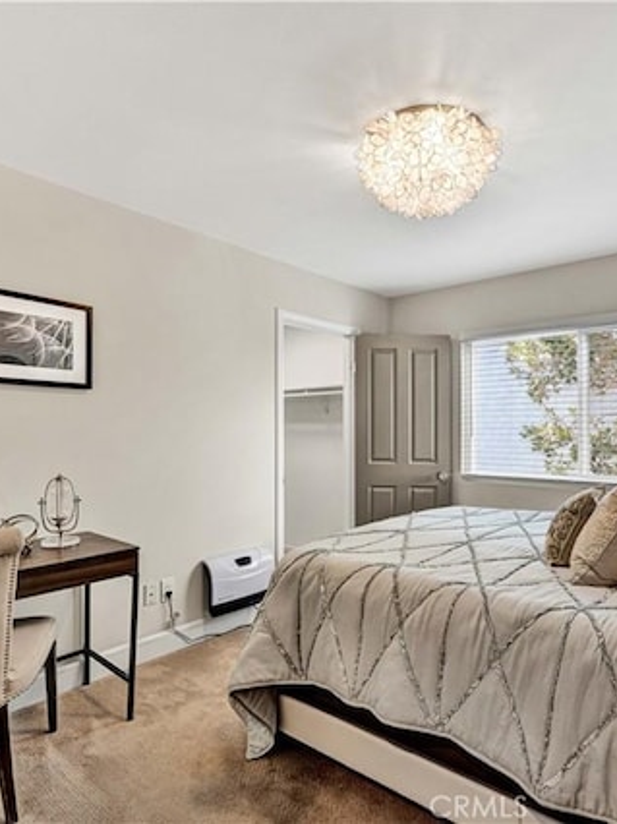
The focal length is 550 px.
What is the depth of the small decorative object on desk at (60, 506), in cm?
253.3
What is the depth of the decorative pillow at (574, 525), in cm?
205.7
